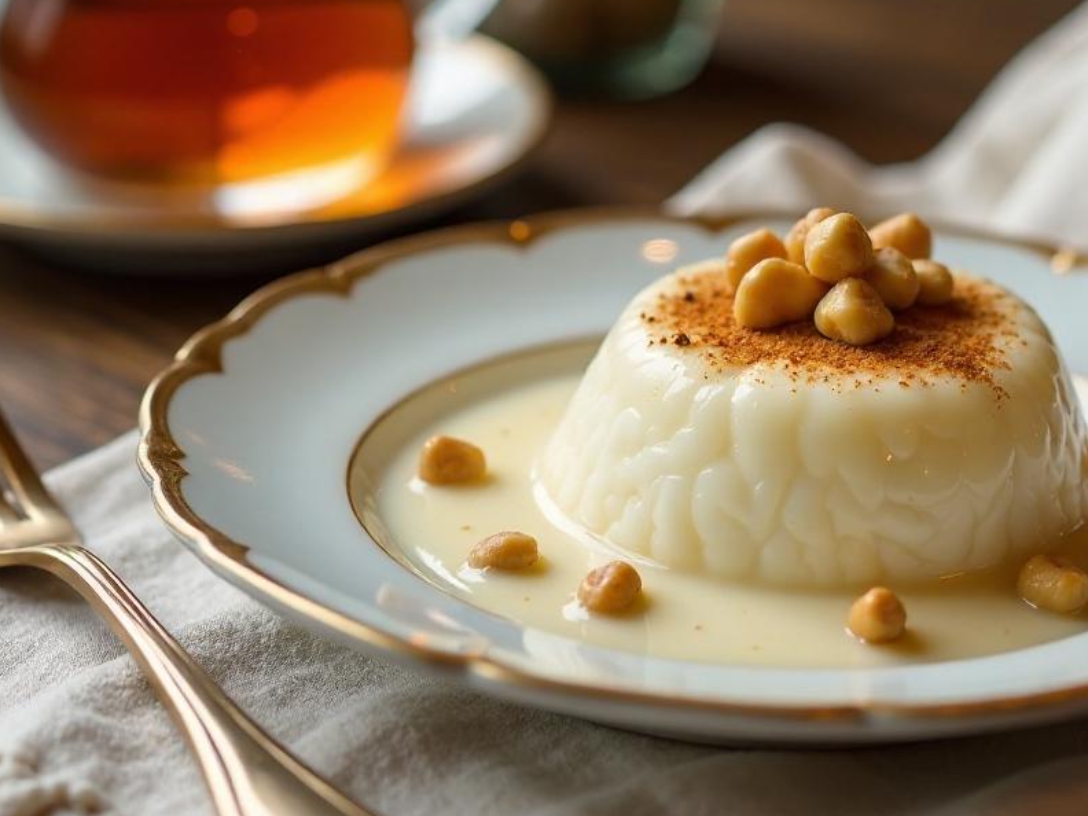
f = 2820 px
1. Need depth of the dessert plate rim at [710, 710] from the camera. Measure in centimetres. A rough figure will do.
37 cm
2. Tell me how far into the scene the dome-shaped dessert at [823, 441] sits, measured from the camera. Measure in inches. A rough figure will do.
18 in
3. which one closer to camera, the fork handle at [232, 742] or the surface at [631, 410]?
the fork handle at [232, 742]
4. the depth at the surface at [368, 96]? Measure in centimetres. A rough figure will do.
60 cm
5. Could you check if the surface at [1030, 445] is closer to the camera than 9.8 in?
no
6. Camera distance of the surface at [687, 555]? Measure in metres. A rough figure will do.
0.45 m
